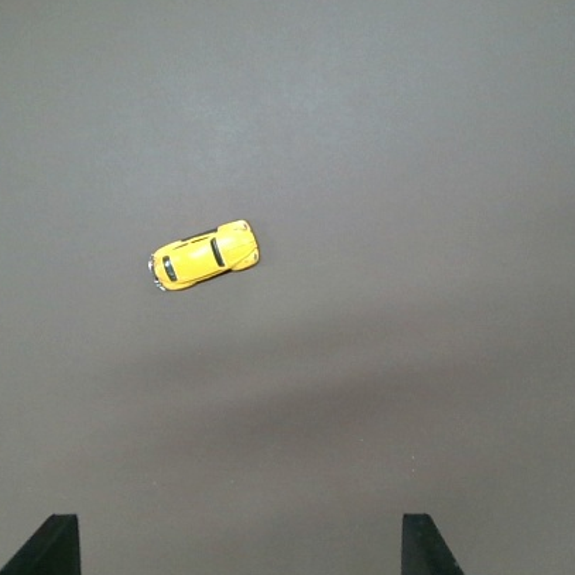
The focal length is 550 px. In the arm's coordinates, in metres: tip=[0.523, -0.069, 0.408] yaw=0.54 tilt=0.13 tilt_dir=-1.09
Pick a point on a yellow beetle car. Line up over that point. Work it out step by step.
Yellow beetle car: at (190, 260)
Spot straight below the gripper: (269, 287)
Gap right in the image ≈ -0.076 m
Gap up in the image ≈ 0.033 m
Image right, in the arm's axes = (cos(yaw), sin(yaw)) = (cos(0.54), sin(0.54)) = (0.858, 0.514)
Image up, in the arm's axes = (-sin(yaw), cos(yaw)) = (-0.514, 0.858)
Move = gap right * image right + gap up * image up = -0.076 * (0.858, 0.514) + 0.033 * (-0.514, 0.858) = (-0.082, -0.011) m
Target = tip + move = (0.523, -0.069) + (-0.082, -0.011) = (0.441, -0.080) m
Distance to move = sqrt((-0.082)^2 + (-0.011)^2) = 0.083 m
Already lined up (within 0.02 m)? 0.083 >= 0.02, so no
